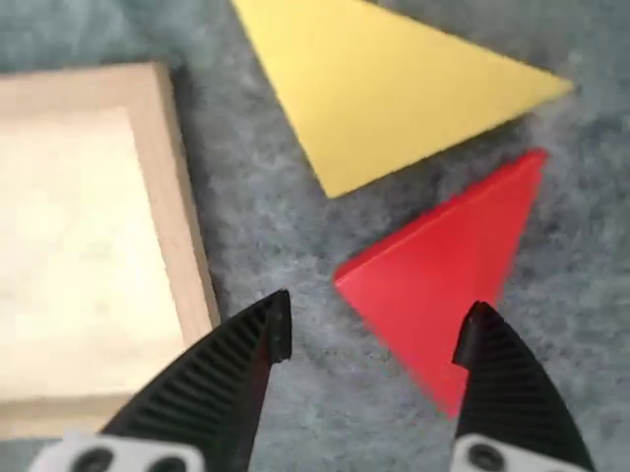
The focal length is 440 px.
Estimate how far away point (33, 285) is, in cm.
14.6
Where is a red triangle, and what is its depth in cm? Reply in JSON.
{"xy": [443, 276], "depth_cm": 13.2}
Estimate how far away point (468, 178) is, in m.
0.128
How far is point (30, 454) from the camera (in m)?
0.181
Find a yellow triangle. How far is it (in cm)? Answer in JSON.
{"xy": [384, 88], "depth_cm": 11.6}
